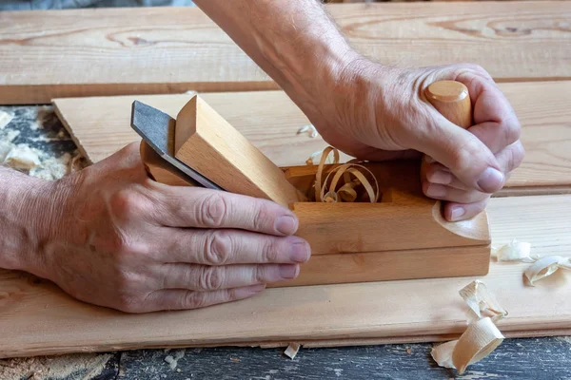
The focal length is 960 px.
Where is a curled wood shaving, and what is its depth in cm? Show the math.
Pixel: (475, 331)
Edges: (455, 368), (491, 294)
Apparent size = √((491 - 455)² + (368 - 294)²) = 82 px
Actual size ≈ 5.0 cm
Distance from the camera = focal length · actual size / apparent size = 960 · 5.0 / 82 = 58.5 cm
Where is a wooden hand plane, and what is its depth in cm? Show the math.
Pixel: (325, 226)
Edges: (131, 123), (488, 252)
Apparent size = √((488 - 131)² + (252 - 123)²) = 380 px
Actual size ≈ 23.1 cm
Distance from the camera = focal length · actual size / apparent size = 960 · 23.1 / 380 = 58.4 cm
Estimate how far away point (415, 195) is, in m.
0.593
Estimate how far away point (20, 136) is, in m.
0.741
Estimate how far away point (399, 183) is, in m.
0.601
